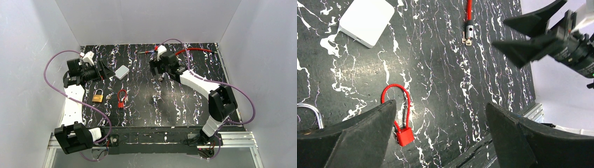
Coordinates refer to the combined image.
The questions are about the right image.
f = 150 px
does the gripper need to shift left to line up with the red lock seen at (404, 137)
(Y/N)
Y
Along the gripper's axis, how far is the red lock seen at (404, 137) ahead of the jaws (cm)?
About 4.4 cm along the axis.
